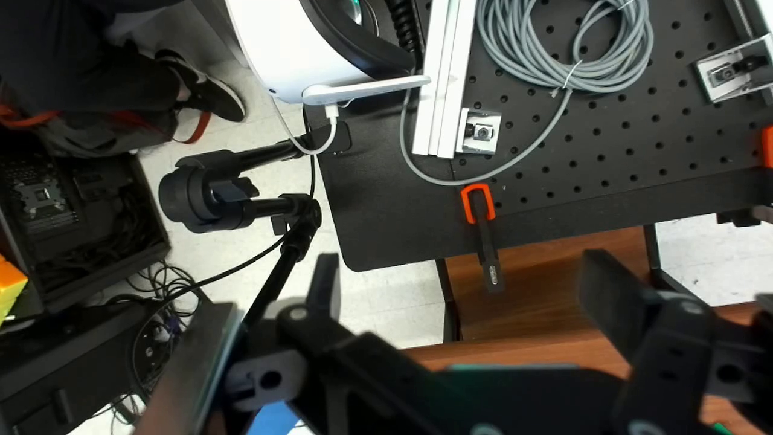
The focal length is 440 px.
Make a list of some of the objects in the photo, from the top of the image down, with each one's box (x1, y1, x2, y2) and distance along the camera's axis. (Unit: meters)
- coiled gray cable: [400, 0, 653, 187]; 0.405 m
- white VR headset: [228, 0, 430, 105]; 0.313 m
- black sneaker: [155, 49, 246, 123]; 1.147 m
- silver metal bracket: [455, 108, 501, 155]; 0.436 m
- black tripod stand: [159, 122, 351, 324]; 0.266 m
- black computer case: [0, 126, 170, 319]; 1.094 m
- orange and black clamp: [461, 184, 505, 293]; 0.447 m

